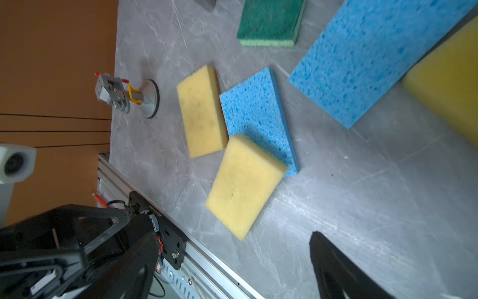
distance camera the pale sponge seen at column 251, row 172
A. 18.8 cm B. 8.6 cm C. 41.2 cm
A
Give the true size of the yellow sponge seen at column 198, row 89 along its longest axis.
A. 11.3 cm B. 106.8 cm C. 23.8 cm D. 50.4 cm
A
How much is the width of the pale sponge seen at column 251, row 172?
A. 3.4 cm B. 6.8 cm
B
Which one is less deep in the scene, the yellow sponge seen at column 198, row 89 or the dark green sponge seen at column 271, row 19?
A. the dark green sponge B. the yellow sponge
A
